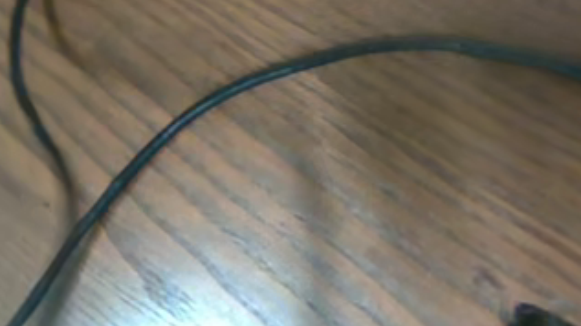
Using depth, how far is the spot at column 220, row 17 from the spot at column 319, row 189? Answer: 7.2 cm
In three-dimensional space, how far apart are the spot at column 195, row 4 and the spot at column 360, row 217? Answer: 9.8 cm
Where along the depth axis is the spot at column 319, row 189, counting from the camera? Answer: 20.7 cm
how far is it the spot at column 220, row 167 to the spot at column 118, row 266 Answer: 5.5 cm
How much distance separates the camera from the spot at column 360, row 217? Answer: 20.5 cm
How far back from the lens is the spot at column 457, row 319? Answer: 19.8 cm
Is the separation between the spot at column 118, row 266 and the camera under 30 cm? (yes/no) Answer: yes
